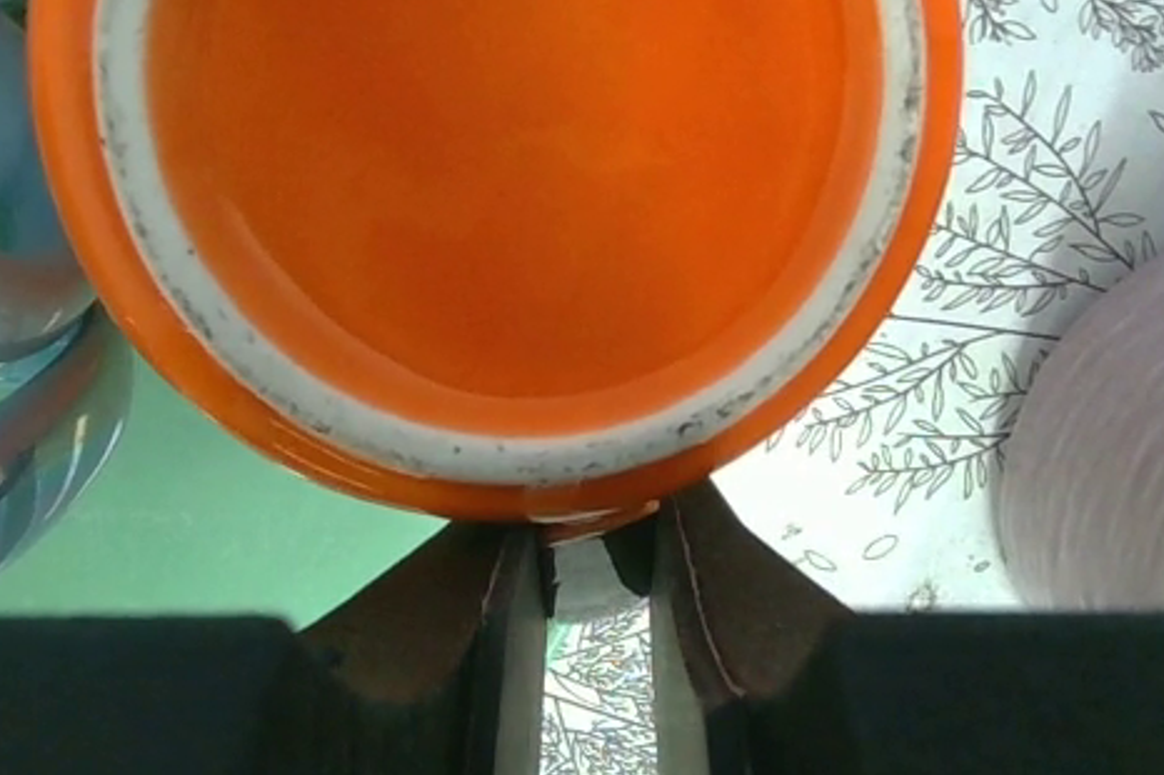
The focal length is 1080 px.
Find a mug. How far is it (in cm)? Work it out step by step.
Pixel: (495, 23)
Edges: (36, 113), (955, 113)
Span in the image = 955 − 36 = 919 px
Actual span ≈ 8.3 cm
Distance from the camera = focal length × actual span / span in the image = 1080 × 8.3 / 919 = 9.8 cm
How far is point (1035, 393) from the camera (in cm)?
19.9
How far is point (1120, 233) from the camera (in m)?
0.197
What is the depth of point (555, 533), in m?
0.115
